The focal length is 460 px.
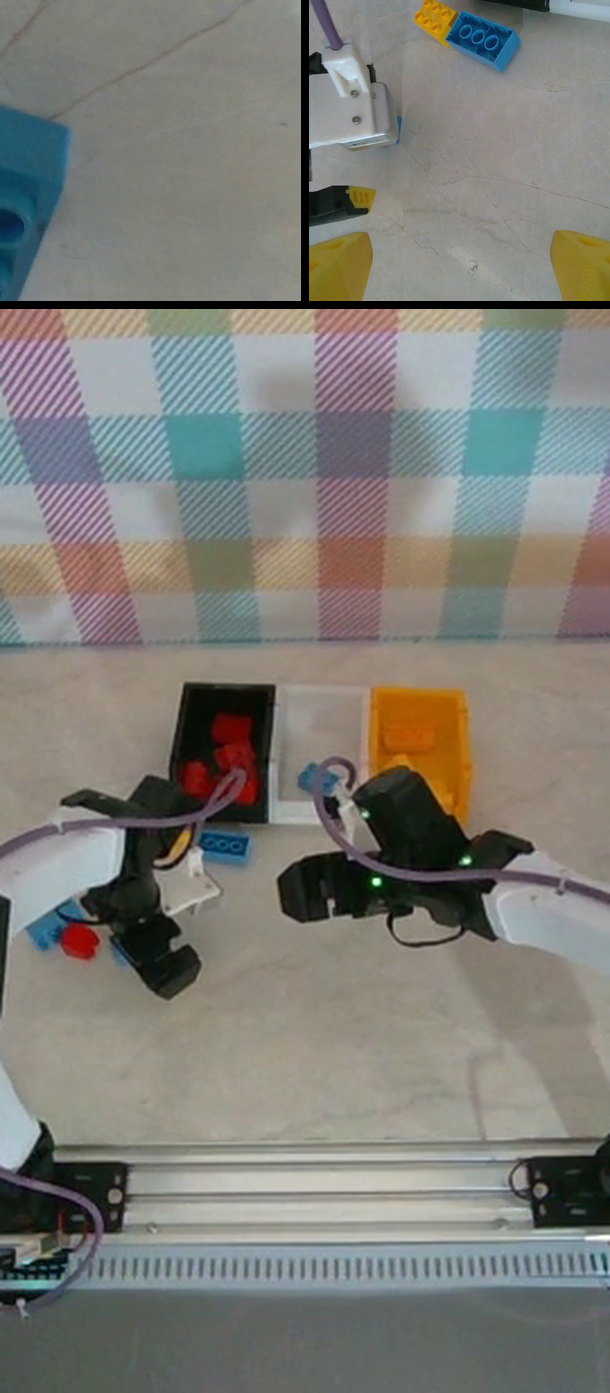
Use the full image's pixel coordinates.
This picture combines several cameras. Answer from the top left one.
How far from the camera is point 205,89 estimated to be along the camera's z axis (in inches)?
3.58

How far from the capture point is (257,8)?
3.29 inches

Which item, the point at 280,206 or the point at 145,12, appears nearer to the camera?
the point at 145,12

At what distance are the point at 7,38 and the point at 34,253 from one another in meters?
0.039

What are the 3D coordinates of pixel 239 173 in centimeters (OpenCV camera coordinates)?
(1.9, 0.5, 10.3)

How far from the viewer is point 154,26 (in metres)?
0.082

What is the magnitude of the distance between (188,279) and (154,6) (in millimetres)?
70

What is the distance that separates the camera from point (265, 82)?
0.092 meters

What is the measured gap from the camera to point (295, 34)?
8.8 centimetres

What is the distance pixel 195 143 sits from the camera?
0.319 ft

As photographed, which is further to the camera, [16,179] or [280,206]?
[280,206]

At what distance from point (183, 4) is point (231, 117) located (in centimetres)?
2.6

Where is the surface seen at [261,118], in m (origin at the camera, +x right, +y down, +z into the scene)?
(0.022, -0.006, 0.096)

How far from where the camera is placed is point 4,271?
0.077 m

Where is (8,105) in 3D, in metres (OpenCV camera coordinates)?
(-0.028, -0.009, 0.086)

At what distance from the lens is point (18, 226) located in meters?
0.074

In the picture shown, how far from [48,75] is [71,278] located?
0.055m

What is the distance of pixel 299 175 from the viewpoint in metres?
0.106

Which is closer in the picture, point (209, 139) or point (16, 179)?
point (16, 179)

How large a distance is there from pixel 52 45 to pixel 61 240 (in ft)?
0.157
